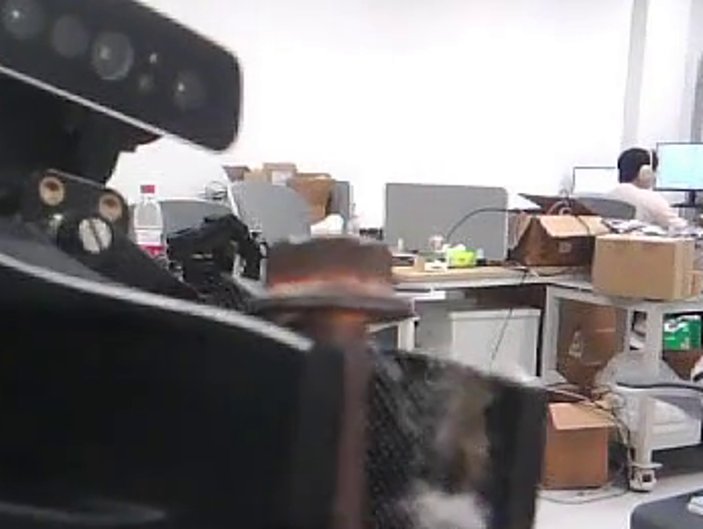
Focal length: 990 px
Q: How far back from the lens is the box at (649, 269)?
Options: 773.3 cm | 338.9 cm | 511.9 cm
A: 338.9 cm
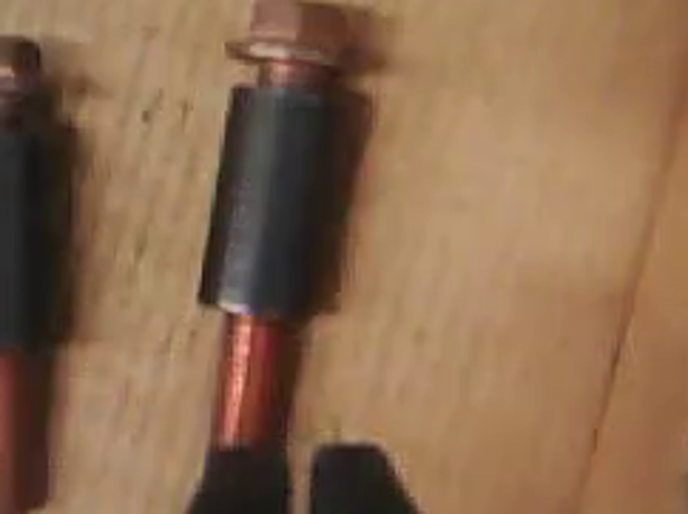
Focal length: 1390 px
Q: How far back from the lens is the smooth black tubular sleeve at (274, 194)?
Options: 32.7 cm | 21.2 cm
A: 21.2 cm
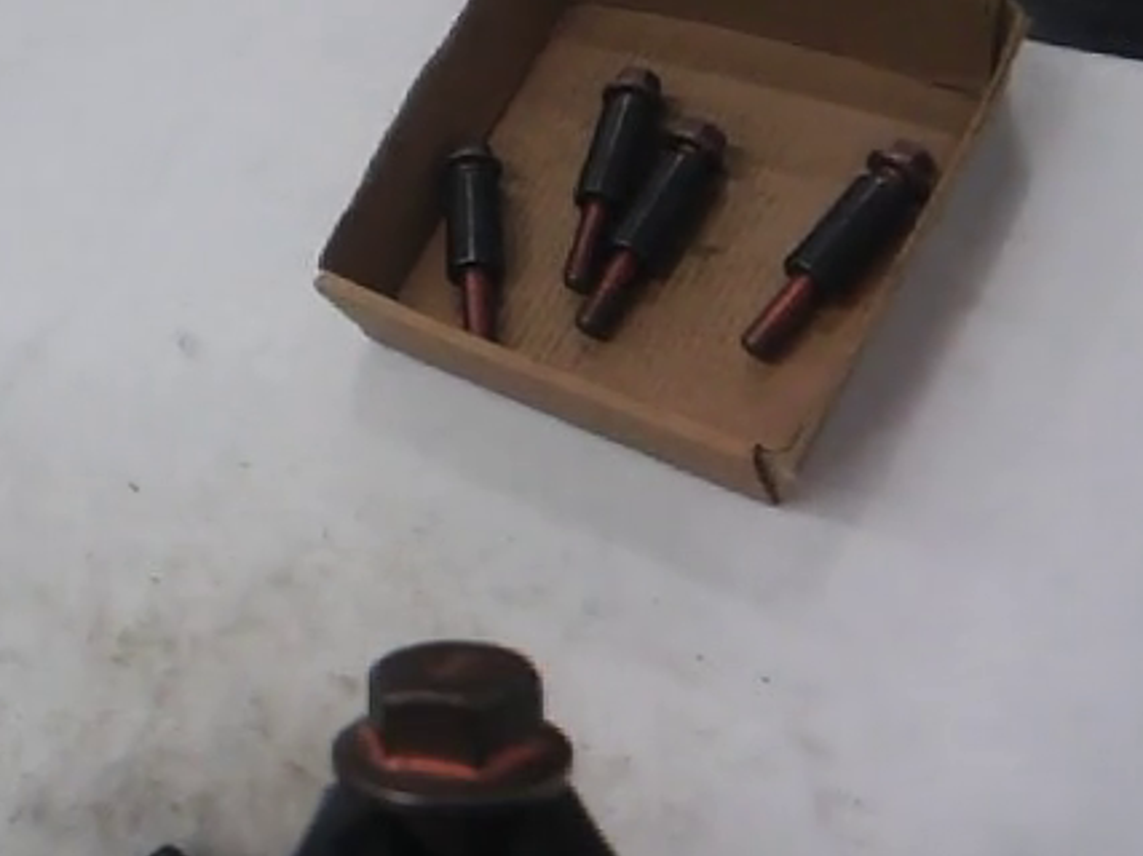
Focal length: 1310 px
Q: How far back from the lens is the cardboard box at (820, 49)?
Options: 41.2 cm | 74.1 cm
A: 41.2 cm
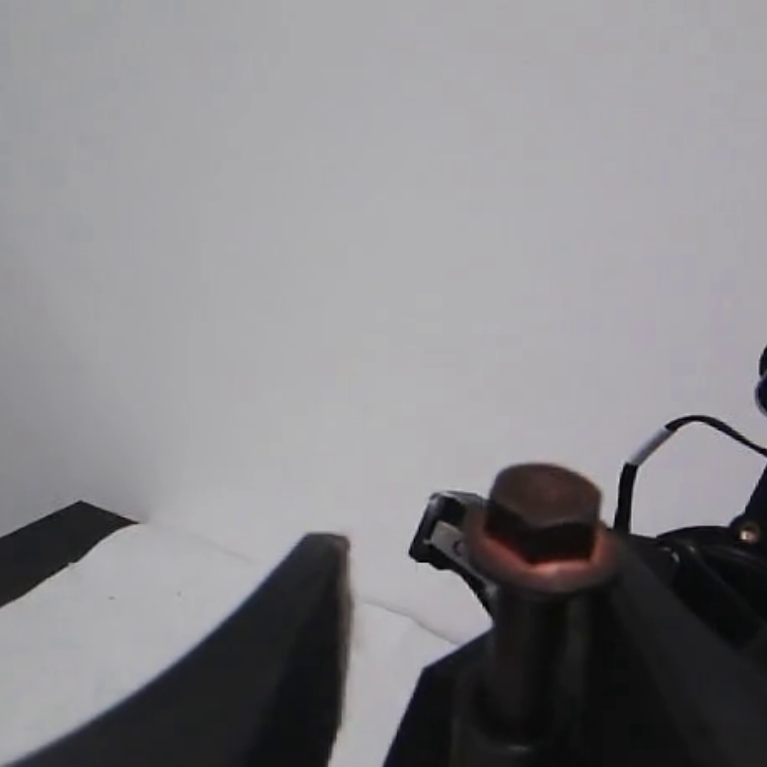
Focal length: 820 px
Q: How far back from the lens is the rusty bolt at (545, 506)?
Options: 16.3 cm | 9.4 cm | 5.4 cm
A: 9.4 cm
